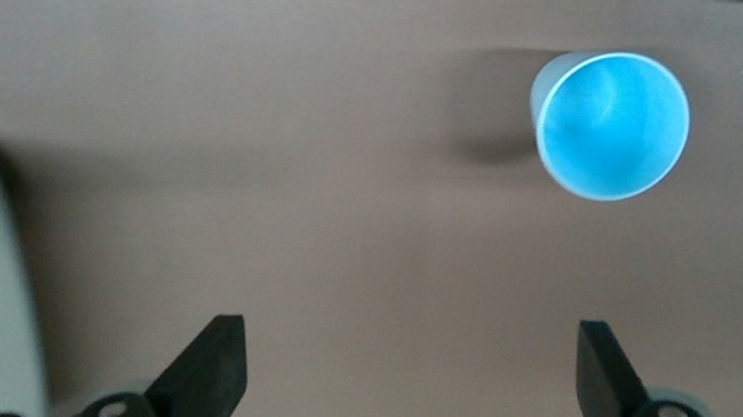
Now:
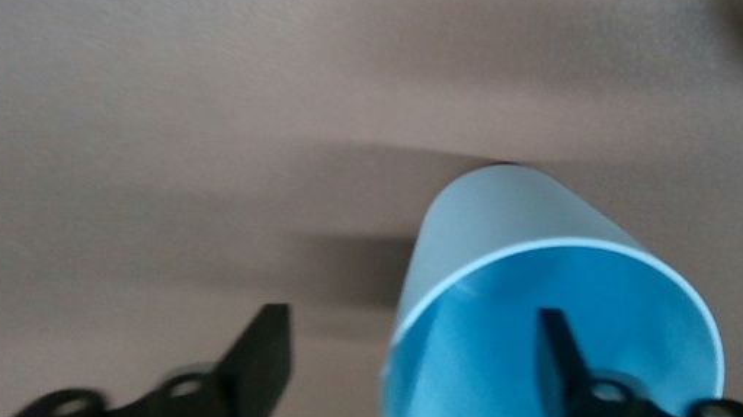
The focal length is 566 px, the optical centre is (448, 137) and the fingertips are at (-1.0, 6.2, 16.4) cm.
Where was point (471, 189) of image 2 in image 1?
[553, 65]
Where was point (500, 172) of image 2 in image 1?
[567, 56]
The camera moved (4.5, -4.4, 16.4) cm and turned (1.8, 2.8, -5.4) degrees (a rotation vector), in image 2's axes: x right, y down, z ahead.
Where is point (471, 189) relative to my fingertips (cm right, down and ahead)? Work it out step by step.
Same point in image 1: (553, 65)
Lens distortion: small
Corrected for the turn = (553, 65) rotated by (-1.8, -2.8, 5.4) degrees = (530, 92)
Parallax in y = 92 − 189 = -97 px
Pixels from centre = 92 − 137 = -45 px
Depth = (focal length × move down − pixels from centre × move ahead) / parallax = (566 × (-4.4) − (-45) × 16.4) / (-97) = (-2490.4 − (-738)) / (-97) = -1752.4 / (-97) = 18.1 cm
Right of the camera = (x − centre x) × depth / focal length = (471 − 448) × 18.1 / 566 = 0.7 cm
Down from the camera = (y − centre y) × depth / focal length = (189 − 137) × 18.1 / 566 = 1.7 cm
From the fingertips = (right, down, depth) − fingertips = (0.7, 1.7, 18.1) − (-1.0, 6.2, 16.4) = (1.7, -4.5, 1.7) cm
Would the fingertips close on that exact spot? no
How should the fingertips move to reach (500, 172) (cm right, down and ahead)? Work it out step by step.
Same point in image 1: (567, 56)
Lens distortion: small
Corrected for the turn = (567, 56) rotated by (-1.8, -2.8, 5.4) degrees = (544, 85)
Parallax in y = 85 − 172 = -87 px
Pixels from centre = 85 − 137 = -52 px
Depth = (focal length × move down − pixels from centre × move ahead) / parallax = (566 × (-4.4) − (-52) × 16.4) / (-87) = (-2490.4 − (-852.8)) / (-87) = -1637.6 / (-87) = 18.8 cm
Right of the camera = (x − centre x) × depth / focal length = (500 − 448) × 18.8 / 566 = 1.7 cm
Down from the camera = (y − centre y) × depth / focal length = (172 − 137) × 18.8 / 566 = 1.2 cm
From the fingertips = (right, down, depth) − fingertips = (1.7, 1.2, 18.8) − (-1.0, 6.2, 16.4) = (2.7, -5.0, 2.4) cm
Would the fingertips close on that exact spot? no
